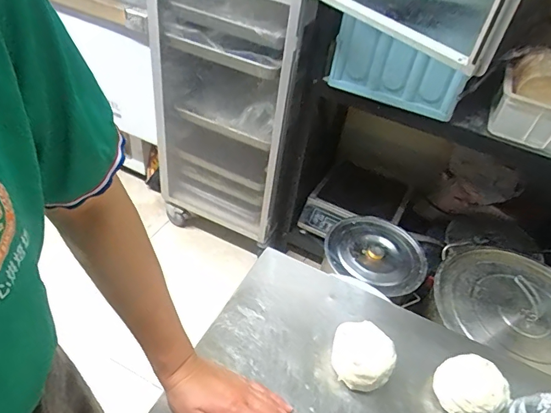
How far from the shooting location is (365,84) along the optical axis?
1.197 meters

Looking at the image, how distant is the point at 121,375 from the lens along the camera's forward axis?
132.8 centimetres

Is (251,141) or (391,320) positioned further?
(251,141)

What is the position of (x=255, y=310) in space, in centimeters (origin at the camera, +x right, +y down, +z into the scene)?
(-2.7, 14.4, 57.8)

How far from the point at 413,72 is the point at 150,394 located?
4.014ft

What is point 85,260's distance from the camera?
1.391ft

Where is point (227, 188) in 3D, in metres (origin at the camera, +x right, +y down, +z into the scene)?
(-0.187, -0.069, 1.616)

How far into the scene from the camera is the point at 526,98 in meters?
1.044

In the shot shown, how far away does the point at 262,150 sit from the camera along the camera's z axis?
1.417m

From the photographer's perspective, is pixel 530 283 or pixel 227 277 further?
pixel 227 277

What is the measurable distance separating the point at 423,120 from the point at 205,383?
996 mm

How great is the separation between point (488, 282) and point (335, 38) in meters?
0.818

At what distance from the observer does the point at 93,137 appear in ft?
1.056

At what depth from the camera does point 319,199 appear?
165.4cm

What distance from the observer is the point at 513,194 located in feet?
4.982

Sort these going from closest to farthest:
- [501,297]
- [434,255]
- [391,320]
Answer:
[391,320], [501,297], [434,255]

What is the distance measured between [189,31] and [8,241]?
1.196 meters

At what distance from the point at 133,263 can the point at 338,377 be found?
284mm

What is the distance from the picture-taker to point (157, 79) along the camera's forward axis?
1402 millimetres

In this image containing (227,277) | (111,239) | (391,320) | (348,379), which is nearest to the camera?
(111,239)

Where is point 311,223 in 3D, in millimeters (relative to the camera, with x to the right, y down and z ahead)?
(143, 68, 1651)

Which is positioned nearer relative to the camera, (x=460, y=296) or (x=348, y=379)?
(x=348, y=379)

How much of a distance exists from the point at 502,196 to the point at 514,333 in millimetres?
660
